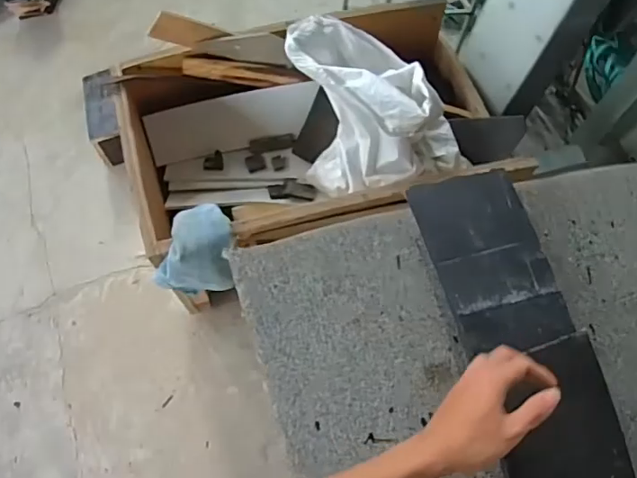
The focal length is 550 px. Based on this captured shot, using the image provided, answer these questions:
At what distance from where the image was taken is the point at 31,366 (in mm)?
1369

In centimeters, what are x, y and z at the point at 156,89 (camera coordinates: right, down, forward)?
(-36.4, -36.5, 123.2)

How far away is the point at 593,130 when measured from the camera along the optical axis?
1.442m

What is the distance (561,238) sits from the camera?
0.761 meters

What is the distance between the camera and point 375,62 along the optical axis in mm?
1113

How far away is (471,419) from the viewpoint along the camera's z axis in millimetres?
428

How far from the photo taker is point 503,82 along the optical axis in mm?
1311

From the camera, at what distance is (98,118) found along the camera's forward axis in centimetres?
149.8

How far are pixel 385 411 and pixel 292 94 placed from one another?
2.789 ft

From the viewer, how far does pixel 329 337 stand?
699 millimetres

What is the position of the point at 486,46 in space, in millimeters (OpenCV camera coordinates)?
(426, -500, 1295)

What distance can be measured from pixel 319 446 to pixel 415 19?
109.7cm

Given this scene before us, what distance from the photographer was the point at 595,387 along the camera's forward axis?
1.966 ft

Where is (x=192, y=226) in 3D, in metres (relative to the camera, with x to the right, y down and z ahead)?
(-0.235, -0.027, 1.025)

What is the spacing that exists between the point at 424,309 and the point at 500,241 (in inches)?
5.37
